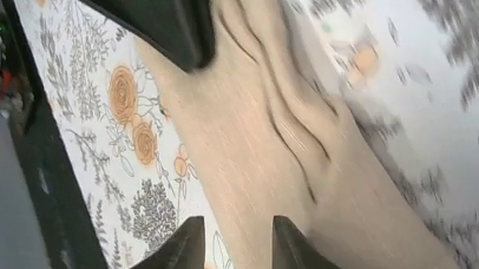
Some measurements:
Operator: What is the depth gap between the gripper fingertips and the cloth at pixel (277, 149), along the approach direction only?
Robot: Around 2 inches.
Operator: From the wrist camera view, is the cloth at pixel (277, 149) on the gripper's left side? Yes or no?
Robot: No.
